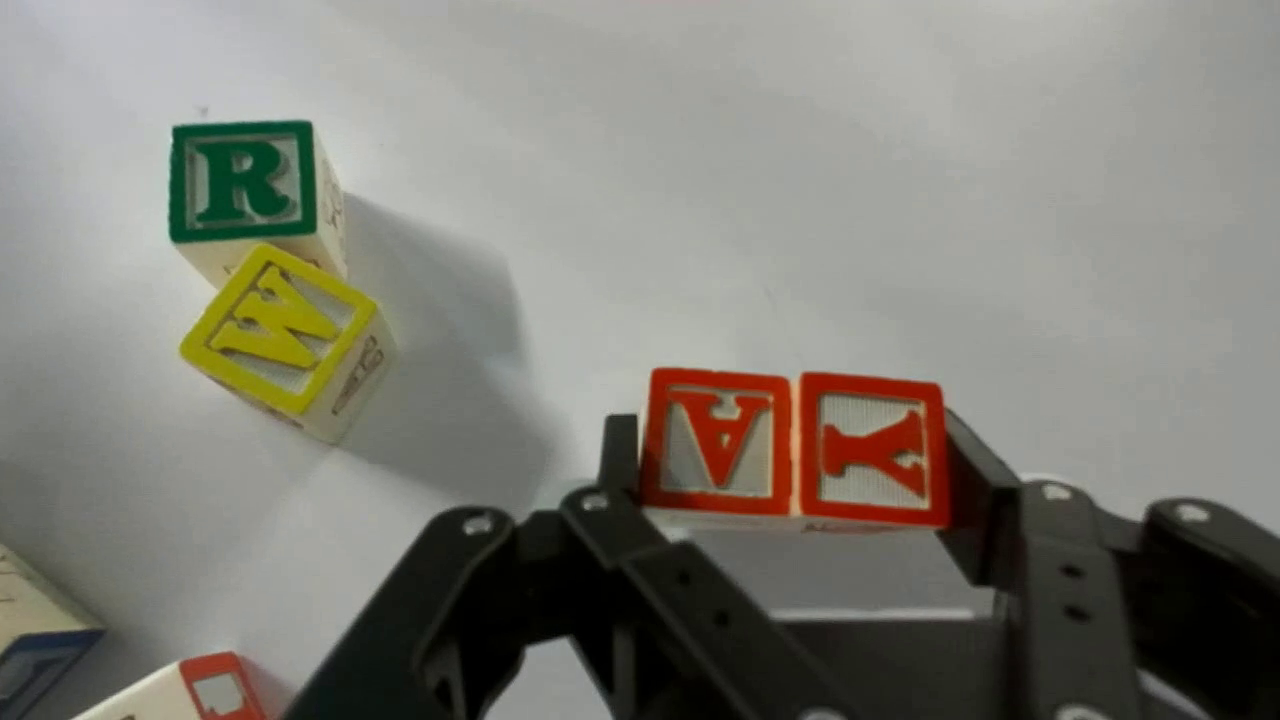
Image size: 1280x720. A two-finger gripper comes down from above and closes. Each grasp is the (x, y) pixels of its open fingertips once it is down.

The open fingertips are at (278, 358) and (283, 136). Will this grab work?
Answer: No

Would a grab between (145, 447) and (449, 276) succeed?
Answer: Yes

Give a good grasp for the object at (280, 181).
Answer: [[140, 361], [449, 288]]

